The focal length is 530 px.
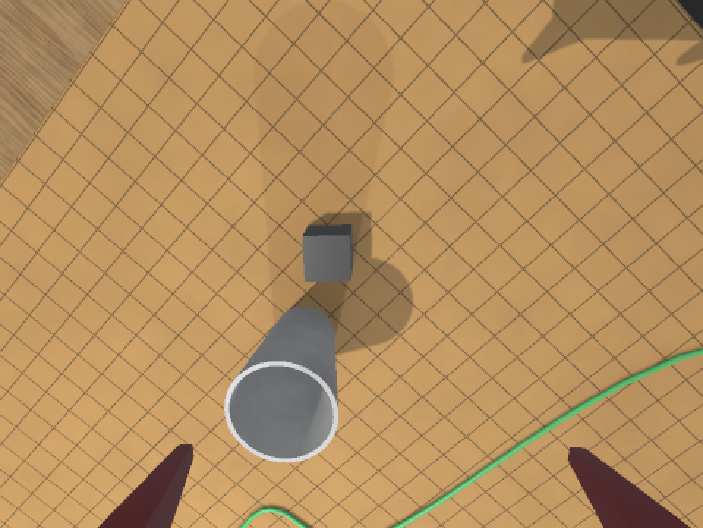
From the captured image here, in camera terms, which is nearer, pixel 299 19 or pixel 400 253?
pixel 299 19

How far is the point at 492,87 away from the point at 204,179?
21.6cm

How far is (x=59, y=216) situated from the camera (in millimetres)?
405

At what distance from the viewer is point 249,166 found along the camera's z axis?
38.7 centimetres

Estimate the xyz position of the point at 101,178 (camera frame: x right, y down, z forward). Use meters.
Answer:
(-0.191, -0.066, 0.395)

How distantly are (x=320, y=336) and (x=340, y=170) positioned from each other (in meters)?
0.12

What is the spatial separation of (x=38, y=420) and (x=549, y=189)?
0.47 m

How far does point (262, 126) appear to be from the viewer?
1.242 ft

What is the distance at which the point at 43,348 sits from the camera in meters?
0.44

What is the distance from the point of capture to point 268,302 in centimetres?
41.8

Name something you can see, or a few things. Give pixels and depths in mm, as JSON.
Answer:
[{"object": "cup", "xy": [287, 396], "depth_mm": 382}, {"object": "cube", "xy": [328, 253], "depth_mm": 369}]

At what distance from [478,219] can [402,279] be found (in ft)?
0.23

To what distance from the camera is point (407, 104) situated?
0.37 meters

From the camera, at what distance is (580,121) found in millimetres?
369

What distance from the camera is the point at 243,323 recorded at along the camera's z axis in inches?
16.72

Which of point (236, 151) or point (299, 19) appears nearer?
point (299, 19)

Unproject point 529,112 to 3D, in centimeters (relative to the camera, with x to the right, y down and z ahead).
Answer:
(12.2, -10.4, 36.9)
